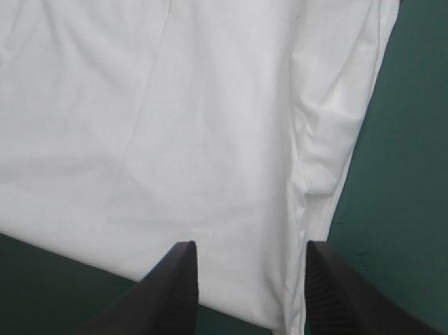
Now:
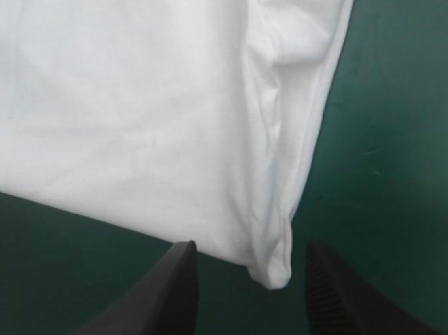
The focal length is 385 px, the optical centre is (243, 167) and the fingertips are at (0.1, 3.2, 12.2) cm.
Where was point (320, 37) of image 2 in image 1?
[332, 181]
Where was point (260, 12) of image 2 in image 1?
[299, 163]
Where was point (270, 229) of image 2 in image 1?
[295, 301]
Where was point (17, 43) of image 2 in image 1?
[123, 161]
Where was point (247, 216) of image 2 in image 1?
[280, 289]
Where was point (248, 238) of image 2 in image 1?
[279, 306]
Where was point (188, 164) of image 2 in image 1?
[238, 253]
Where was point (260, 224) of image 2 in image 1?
[290, 295]
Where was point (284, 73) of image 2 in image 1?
[309, 199]
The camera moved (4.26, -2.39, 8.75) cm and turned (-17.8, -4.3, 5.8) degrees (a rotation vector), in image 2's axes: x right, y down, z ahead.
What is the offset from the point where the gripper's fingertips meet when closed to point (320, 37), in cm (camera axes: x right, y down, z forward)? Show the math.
In image 1: (332, 181)
Lens distortion: small
Corrected for the turn = (332, 181) rotated by (17.8, 4.3, -5.8) degrees = (362, 46)
Shift in x = 362 − 320 = 42 px
Pixels from centre = 362 − 243 = 119 px
Depth = (focal length × move right − pixels from centre × move ahead) ÷ shift = (385 × 4.26 − 119 × 8.75) ÷ 42 = (1640.1 − 1041.25) ÷ 42 = 598.85 ÷ 42 = 14.3 cm
Right of the camera = (x − centre x) × depth ÷ focal length = (320 − 243) × 14.3 ÷ 385 = 2.9 cm
Down from the camera = (y − centre y) × depth ÷ focal length = (37 − 167) × 14.3 ÷ 385 = -4.8 cm
Offset = (right, down, depth) − fingertips = (2.9, -4.8, 14.3) − (0.1, 3.2, 12.2) = (2.8, -8.0, 2.1) cm
Would closing now pinch that exact spot? no
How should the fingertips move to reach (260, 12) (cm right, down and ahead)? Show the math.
In image 1: (299, 163)
Lens distortion: small
Corrected for the turn = (299, 163) rotated by (17.8, 4.3, -5.8) degrees = (326, 30)
Shift in x = 326 − 260 = 66 px
Pixels from centre = 326 − 243 = 83 px
Depth = (focal length × move right − pixels from centre × move ahead) ÷ shift = (385 × 4.26 − 83 × 8.75) ÷ 66 = (1640.1 − 726.25) ÷ 66 = 913.85 ÷ 66 = 13.8 cm
Right of the camera = (x − centre x) × depth ÷ focal length = (260 − 243) × 13.8 ÷ 385 = 0.6 cm
Down from the camera = (y − centre y) × depth ÷ focal length = (12 − 167) × 13.8 ÷ 385 = -5.6 cm
Offset = (right, down, depth) − fingertips = (0.6, -5.6, 13.8) − (0.1, 3.2, 12.2) = (0.5, -8.8, 1.6) cm
Would closing now pinch that exact spot? no
